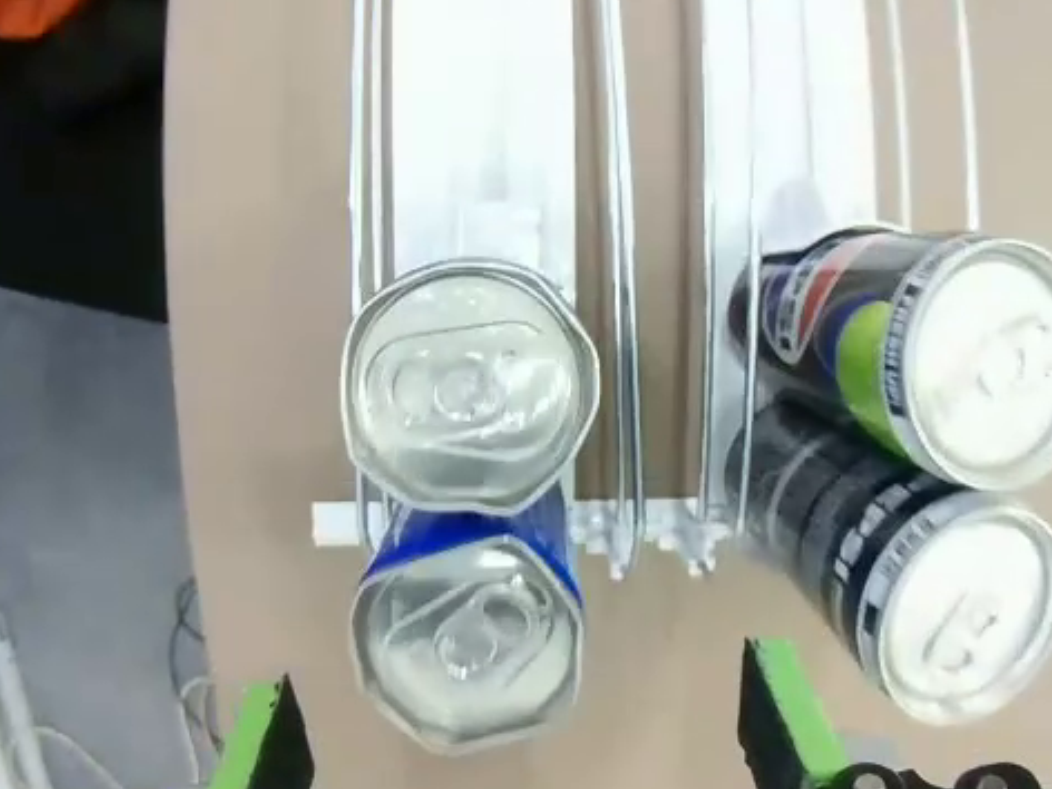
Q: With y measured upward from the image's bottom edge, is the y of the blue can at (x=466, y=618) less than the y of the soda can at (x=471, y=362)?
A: yes
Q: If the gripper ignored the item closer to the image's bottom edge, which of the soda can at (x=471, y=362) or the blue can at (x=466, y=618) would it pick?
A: the soda can
